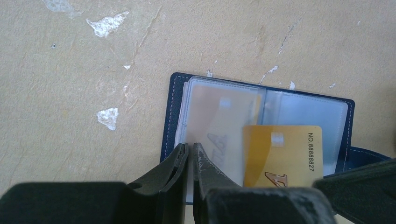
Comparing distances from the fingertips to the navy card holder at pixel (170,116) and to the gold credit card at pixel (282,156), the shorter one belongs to the navy card holder.
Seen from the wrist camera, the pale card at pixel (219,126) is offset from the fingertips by 0.02 metres to the right.
